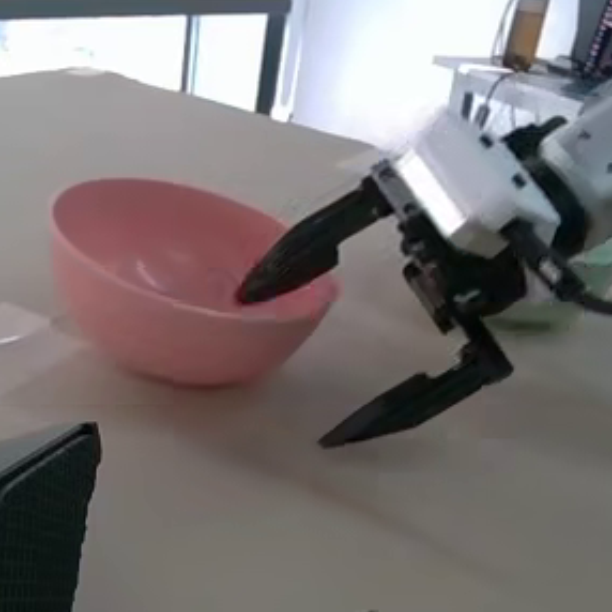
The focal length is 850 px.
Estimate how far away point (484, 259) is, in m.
0.35
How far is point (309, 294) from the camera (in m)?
0.40
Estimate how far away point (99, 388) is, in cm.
37.7
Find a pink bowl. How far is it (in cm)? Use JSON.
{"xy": [150, 253], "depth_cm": 42.6}
